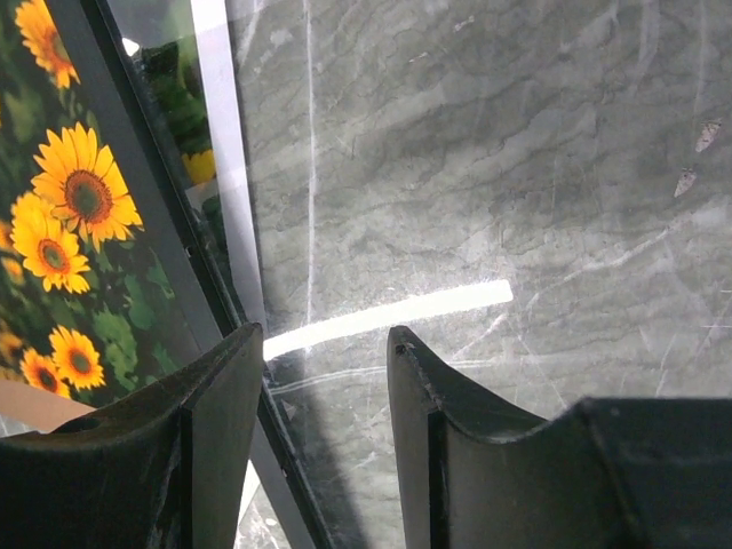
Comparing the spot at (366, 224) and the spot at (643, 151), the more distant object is the spot at (366, 224).
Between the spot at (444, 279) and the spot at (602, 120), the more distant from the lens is the spot at (444, 279).
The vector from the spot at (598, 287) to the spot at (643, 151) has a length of 5 centimeters.
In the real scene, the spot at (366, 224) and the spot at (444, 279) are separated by 4 centimeters, point to point.
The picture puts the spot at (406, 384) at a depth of 10 centimeters.
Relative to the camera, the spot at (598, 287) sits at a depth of 18 centimeters.
